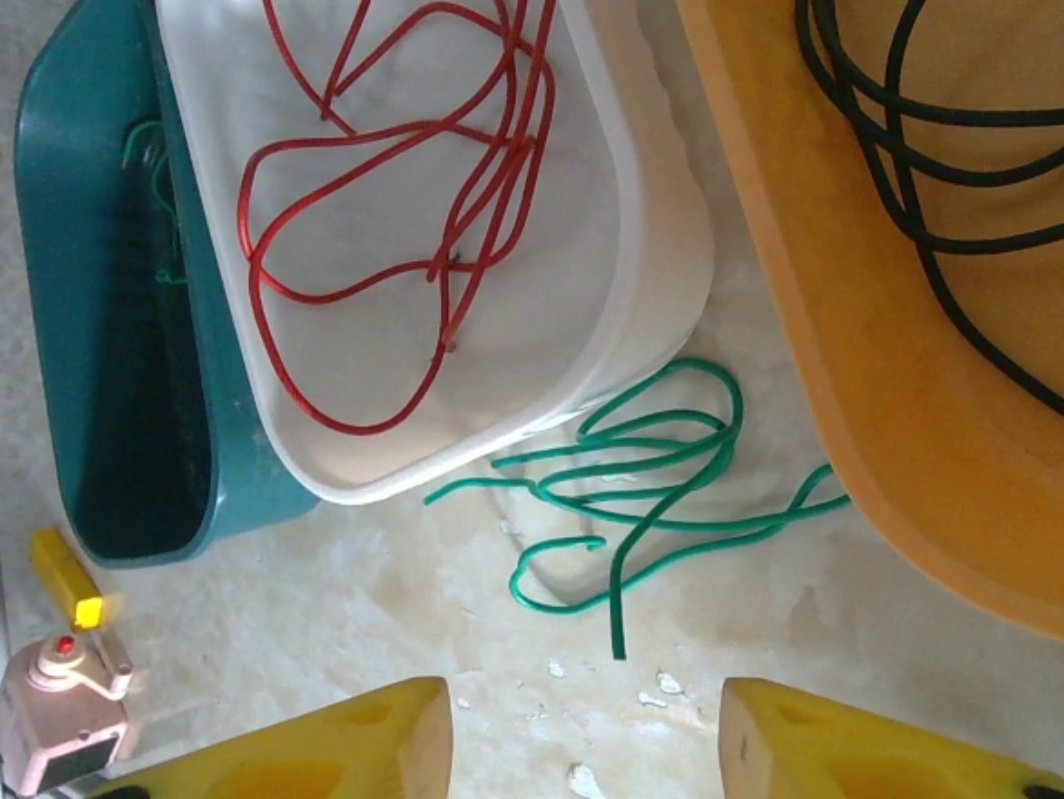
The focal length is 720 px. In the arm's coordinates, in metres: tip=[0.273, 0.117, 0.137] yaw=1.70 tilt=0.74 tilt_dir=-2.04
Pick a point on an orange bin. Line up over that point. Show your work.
Orange bin: at (872, 454)
Spot straight below the gripper: (862, 549)
Gap right in the image ~ 0.018 m
Gap up in the image ~ 0.031 m
Image right, in the arm's axes = (cos(yaw), sin(yaw)) = (cos(1.70), sin(1.70)) = (-0.129, 0.992)
Image up, in the arm's axes = (-sin(yaw), cos(yaw)) = (-0.992, -0.129)
Move = gap right * image right + gap up * image up = 0.018 * (-0.129, 0.992) + 0.031 * (-0.992, -0.129) = (-0.033, 0.014) m
Goal = tip + move = (0.273, 0.117) + (-0.033, 0.014) = (0.240, 0.131) m
Length of the move = sqrt((-0.033)**2 + 0.014**2) = 0.036 m
Lined up before moving (within 0.02 m)? 0.036 >= 0.02, so no
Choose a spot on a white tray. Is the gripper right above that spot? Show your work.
White tray: at (618, 273)
Spot straight below the gripper: (862, 549)
Gap right in the image ~ -0.034 m
Gap up in the image ~ 0.069 m
Image right, in the arm's axes = (cos(yaw), sin(yaw)) = (cos(1.70), sin(1.70)) = (-0.129, 0.992)
Image up, in the arm's axes = (-sin(yaw), cos(yaw)) = (-0.992, -0.129)
Move = gap right * image right + gap up * image up = -0.034 * (-0.129, 0.992) + 0.069 * (-0.992, -0.129) = (-0.064, -0.043) m
Goal = tip + move = (0.273, 0.117) + (-0.064, -0.043) = (0.209, 0.074) m
Length of the move = sqrt((-0.064)**2 + (-0.043)**2) = 0.077 m
Lined up (within 0.02 m)? 0.077 >= 0.02, so no
